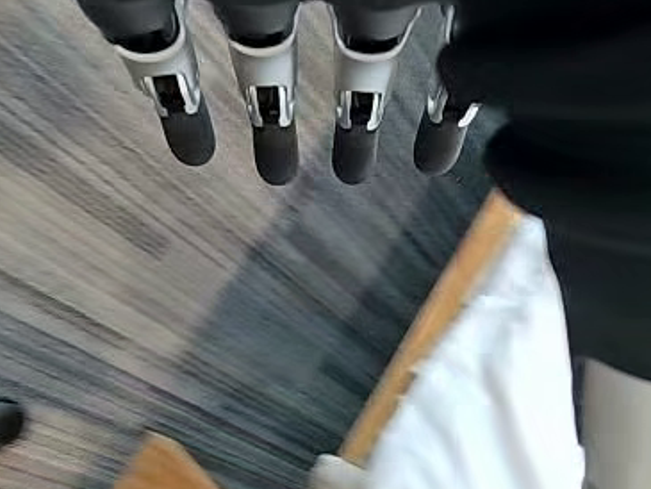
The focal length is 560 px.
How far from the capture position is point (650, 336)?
0.209ft

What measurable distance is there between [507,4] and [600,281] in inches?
1.30

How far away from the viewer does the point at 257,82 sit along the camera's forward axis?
6.31 inches

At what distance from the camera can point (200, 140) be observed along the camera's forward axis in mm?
164

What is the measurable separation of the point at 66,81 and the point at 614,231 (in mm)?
685

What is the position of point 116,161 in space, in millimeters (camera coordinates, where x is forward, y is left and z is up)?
(686, 244, 96)

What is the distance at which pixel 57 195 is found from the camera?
2.165ft

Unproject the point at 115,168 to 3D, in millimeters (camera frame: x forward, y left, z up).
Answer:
(686, 247, 88)

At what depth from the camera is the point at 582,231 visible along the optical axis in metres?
0.062

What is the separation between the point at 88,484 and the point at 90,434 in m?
0.073

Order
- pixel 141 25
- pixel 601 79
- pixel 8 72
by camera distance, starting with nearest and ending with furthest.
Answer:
pixel 601 79
pixel 141 25
pixel 8 72

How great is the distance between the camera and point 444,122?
0.556 ft

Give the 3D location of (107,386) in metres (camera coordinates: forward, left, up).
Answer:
(0.722, 0.279, -0.184)

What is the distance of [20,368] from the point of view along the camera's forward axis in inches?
26.34

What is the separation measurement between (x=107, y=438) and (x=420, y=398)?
0.491 meters

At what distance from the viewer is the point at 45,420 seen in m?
0.692

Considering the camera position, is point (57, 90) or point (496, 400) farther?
point (57, 90)

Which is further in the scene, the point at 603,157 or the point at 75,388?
the point at 75,388

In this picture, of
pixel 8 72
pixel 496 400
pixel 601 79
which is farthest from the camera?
pixel 8 72

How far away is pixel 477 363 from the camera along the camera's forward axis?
415mm

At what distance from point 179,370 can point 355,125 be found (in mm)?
661

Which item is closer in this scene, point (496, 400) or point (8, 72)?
point (496, 400)

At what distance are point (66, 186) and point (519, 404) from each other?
55.0 cm
